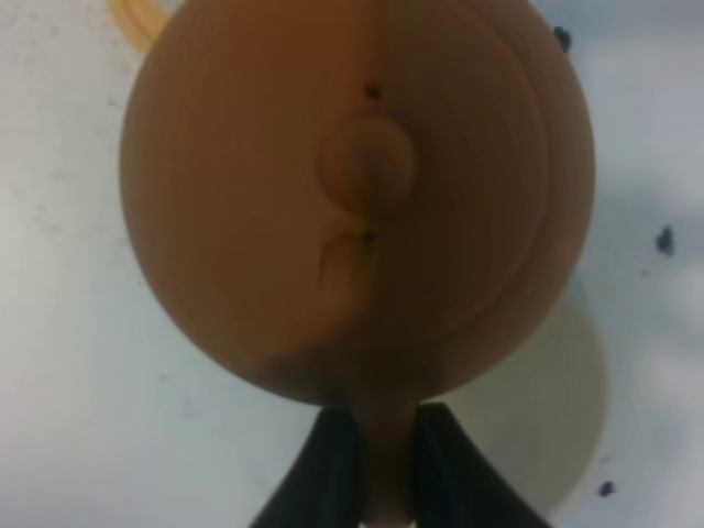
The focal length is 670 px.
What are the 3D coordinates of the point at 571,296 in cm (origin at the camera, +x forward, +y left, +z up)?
(24.8, -8.0, -1.2)

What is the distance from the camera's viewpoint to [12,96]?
0.192 metres

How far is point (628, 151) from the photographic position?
243 millimetres

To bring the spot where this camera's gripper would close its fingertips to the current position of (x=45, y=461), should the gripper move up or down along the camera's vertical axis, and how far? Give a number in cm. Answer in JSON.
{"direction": "down", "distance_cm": 3.3}

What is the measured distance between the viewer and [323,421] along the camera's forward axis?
108 millimetres

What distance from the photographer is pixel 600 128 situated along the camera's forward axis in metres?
0.238

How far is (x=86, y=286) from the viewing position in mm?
207

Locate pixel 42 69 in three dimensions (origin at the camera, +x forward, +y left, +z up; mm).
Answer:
(192, 89, 56)

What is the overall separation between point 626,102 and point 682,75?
24 mm

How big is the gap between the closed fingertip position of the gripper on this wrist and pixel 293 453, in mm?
123

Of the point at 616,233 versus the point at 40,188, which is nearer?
the point at 40,188

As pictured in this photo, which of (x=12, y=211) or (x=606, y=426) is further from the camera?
(x=606, y=426)

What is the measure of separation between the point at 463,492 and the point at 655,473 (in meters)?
0.223

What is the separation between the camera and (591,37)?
0.231 m

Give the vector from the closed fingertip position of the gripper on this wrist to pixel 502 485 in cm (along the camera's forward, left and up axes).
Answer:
(-3.4, -1.6, 0.2)

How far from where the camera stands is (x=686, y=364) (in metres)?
0.267

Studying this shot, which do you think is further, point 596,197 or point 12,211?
point 596,197

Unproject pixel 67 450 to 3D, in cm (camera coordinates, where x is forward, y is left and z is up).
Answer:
(21.6, 9.2, -5.9)

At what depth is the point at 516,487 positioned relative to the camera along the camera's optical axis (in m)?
0.256

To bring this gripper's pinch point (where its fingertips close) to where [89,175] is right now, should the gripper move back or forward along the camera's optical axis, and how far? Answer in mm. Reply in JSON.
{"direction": "forward", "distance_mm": 81}

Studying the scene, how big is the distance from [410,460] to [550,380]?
157 mm

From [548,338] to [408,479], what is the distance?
0.153 m

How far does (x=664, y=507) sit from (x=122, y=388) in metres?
0.220

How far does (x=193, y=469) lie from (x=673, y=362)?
18.6 cm

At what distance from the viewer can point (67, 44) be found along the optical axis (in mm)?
193
